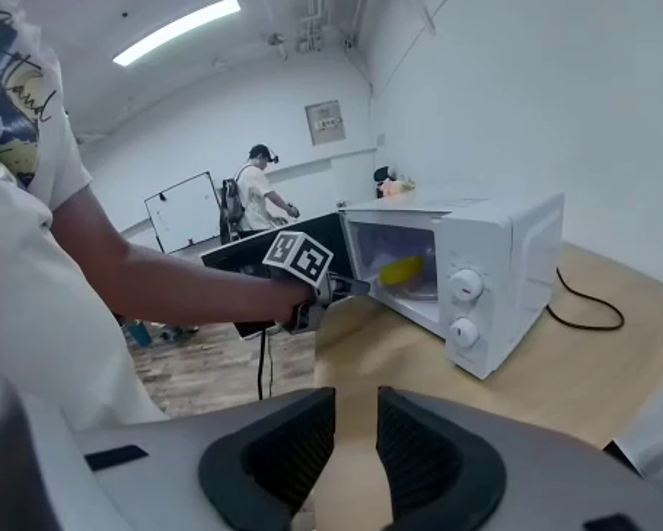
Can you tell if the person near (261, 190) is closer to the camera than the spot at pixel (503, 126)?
No.

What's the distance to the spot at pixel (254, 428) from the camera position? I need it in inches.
Approx. 2.5 in.

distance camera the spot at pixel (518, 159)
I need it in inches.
Approx. 31.3 in.

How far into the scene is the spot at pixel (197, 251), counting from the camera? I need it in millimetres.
Approx. 3006 mm.

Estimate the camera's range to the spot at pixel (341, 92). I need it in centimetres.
Approx. 258.0 cm.

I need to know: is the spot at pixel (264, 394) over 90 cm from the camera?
Yes.

